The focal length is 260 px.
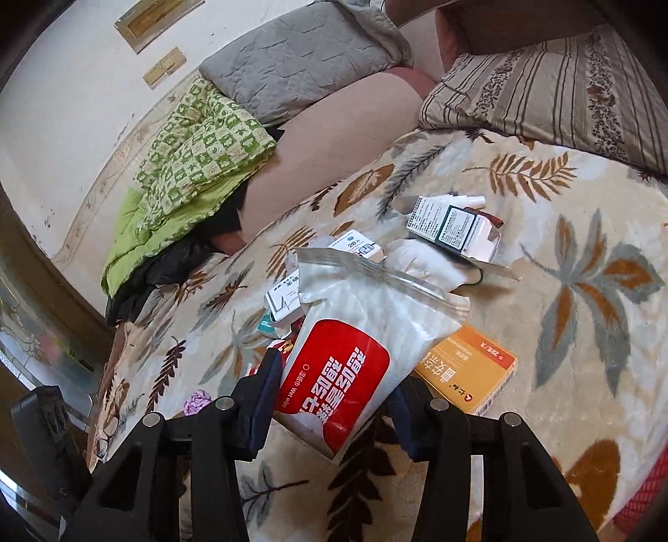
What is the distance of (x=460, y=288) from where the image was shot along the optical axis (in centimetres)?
19.8

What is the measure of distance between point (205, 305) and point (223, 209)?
272mm

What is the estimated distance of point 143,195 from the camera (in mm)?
651

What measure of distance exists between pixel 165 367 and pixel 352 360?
1.424 ft

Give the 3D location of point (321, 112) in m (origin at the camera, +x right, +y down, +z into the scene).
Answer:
(-0.021, -0.464, 0.561)

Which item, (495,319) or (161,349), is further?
(161,349)

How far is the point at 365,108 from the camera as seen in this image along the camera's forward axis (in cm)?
53.5

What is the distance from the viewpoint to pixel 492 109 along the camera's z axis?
31.7 centimetres

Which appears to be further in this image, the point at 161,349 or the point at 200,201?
the point at 200,201

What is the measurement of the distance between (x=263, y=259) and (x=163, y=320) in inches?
13.11

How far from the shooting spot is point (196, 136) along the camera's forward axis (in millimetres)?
555

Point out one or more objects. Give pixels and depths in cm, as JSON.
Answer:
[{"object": "white-and-red wet wipes pouch", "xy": [359, 346], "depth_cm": 9.7}, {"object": "orange box", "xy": [472, 371], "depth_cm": 12.4}]

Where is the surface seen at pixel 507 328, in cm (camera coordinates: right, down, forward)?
(12.6, 2.9, 15.0)

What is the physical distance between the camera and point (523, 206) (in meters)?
0.21

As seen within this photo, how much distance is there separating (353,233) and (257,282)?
214 millimetres

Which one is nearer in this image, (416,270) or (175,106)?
(416,270)

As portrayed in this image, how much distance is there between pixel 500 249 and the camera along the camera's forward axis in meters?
0.20

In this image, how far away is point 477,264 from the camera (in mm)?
172
